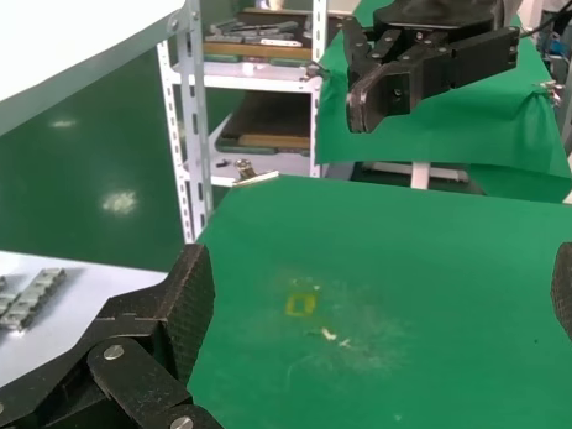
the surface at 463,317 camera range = 0.547 m
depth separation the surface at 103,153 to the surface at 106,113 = 0.377 m
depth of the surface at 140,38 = 0.540 m
